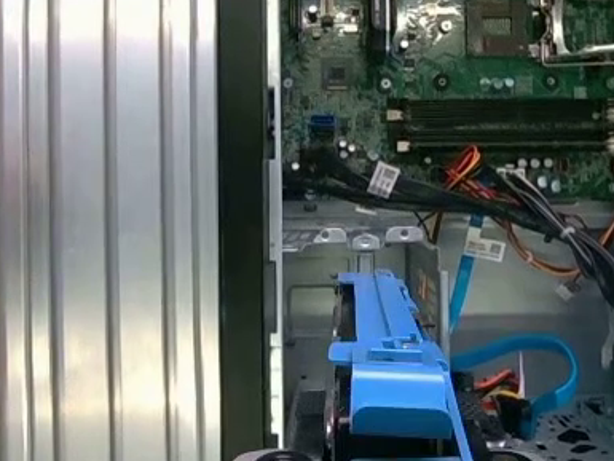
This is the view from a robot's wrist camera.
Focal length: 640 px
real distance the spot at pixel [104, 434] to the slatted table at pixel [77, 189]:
0.175m
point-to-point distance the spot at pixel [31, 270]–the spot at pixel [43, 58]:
0.150m
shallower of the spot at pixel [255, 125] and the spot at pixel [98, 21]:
the spot at pixel [255, 125]
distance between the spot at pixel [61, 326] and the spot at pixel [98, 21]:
0.218m
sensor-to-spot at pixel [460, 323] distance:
0.449m
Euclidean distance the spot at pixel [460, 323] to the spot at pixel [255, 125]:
0.246m
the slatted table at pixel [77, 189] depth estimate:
0.455m
